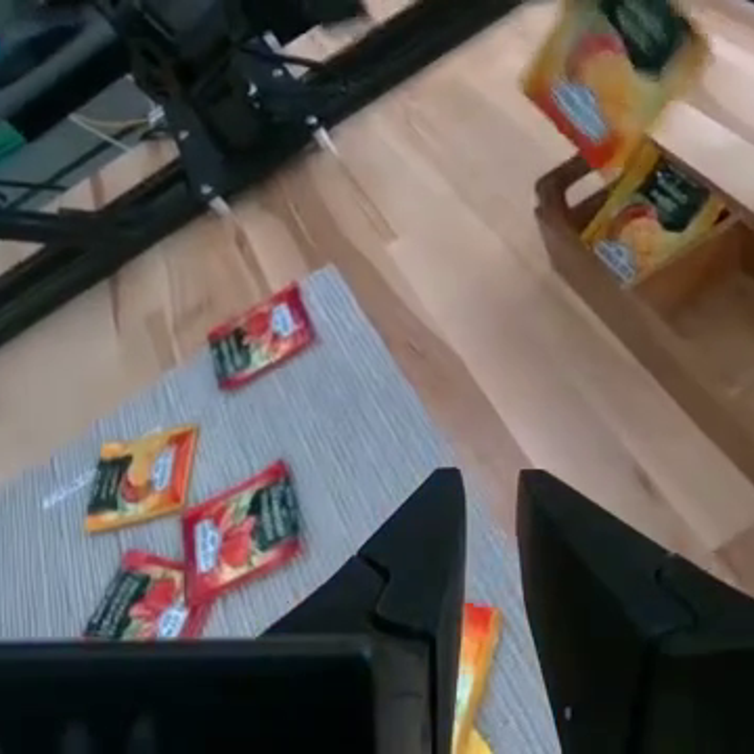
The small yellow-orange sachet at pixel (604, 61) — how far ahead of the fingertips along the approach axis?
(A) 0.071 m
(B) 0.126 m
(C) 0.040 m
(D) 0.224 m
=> D
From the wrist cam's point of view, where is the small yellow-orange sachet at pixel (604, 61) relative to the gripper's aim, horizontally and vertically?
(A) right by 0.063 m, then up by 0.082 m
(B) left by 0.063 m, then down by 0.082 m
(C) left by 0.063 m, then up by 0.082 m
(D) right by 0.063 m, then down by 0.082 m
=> A
